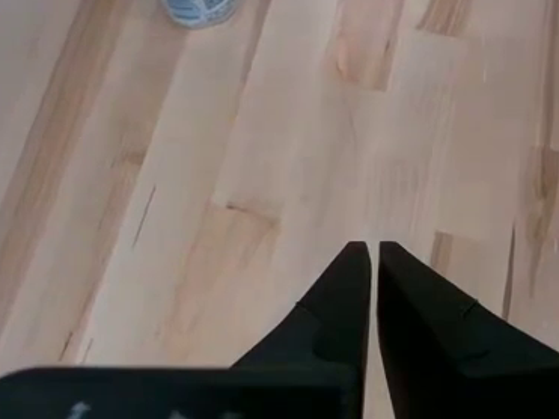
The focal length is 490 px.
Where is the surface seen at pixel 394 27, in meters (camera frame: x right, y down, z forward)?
(0.075, -0.118, 0.307)

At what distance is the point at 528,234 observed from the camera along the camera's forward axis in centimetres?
26.8

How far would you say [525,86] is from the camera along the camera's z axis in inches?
11.33

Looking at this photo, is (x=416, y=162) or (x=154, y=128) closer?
(x=416, y=162)

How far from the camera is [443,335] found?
0.06 meters

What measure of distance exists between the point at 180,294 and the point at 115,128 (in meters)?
0.11

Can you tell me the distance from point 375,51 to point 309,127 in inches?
2.64

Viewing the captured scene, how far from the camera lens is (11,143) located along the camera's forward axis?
1.034 ft

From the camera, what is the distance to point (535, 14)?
29.8 centimetres

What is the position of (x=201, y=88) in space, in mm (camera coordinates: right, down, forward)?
(-48, -76, 311)

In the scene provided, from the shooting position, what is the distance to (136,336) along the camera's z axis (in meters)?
0.28

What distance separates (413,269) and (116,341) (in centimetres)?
23.0

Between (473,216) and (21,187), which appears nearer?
(473,216)

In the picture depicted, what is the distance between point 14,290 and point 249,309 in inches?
5.24

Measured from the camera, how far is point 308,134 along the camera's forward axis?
0.30 meters

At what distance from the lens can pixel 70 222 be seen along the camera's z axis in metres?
0.30

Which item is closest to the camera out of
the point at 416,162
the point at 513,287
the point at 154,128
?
the point at 513,287

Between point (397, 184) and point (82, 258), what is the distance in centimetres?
18.6

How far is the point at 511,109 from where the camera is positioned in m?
0.29

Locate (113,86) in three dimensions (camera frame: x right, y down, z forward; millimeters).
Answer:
(-104, -78, 317)

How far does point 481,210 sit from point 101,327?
223 millimetres

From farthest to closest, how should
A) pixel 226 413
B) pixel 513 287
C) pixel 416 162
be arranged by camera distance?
pixel 416 162 > pixel 513 287 > pixel 226 413

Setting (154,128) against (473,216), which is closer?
(473,216)
